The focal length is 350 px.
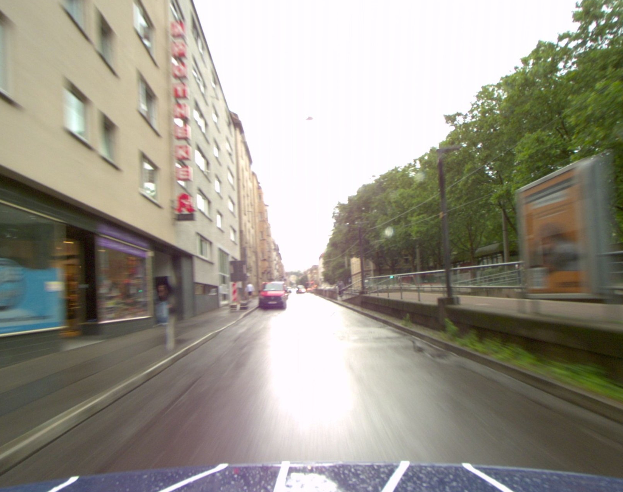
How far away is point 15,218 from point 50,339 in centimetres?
246

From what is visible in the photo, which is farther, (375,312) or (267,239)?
(267,239)

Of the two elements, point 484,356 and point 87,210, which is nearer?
point 484,356

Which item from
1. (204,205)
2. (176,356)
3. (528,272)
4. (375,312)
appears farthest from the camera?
(204,205)

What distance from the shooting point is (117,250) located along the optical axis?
32.6 ft

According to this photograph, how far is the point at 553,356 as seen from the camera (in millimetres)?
5183

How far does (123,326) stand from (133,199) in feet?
12.8

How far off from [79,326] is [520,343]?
11504mm

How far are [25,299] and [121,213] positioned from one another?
4.09m

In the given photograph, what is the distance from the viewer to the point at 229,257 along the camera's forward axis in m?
28.9

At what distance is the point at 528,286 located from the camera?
6.03 metres

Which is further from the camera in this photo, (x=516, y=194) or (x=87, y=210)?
(x=516, y=194)

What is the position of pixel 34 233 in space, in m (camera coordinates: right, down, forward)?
(-5.72, -0.25, 6.88)

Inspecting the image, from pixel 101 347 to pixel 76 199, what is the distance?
416 centimetres

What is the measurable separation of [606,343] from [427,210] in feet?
123

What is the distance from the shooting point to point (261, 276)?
5633 cm

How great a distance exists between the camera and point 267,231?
63.0m

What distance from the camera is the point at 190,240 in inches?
651

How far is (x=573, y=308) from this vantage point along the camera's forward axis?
16.9ft

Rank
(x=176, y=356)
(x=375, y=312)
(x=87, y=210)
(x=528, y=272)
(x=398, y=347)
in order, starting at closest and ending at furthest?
(x=528, y=272) → (x=176, y=356) → (x=87, y=210) → (x=398, y=347) → (x=375, y=312)

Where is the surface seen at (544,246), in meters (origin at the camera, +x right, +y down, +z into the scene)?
(3.54, 0.05, 5.74)

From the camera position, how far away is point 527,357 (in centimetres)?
584

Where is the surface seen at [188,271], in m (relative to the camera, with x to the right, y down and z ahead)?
(-6.08, 1.29, 16.79)
